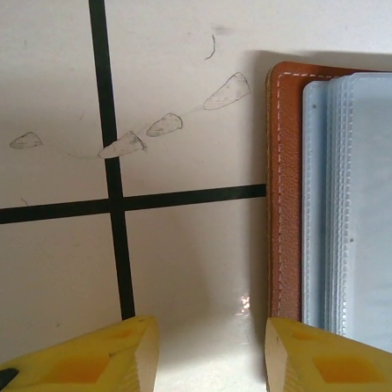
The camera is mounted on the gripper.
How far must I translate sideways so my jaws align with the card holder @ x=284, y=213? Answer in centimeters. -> 2.1 centimeters right
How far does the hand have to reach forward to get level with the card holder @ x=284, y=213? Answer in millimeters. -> About 22 millimeters
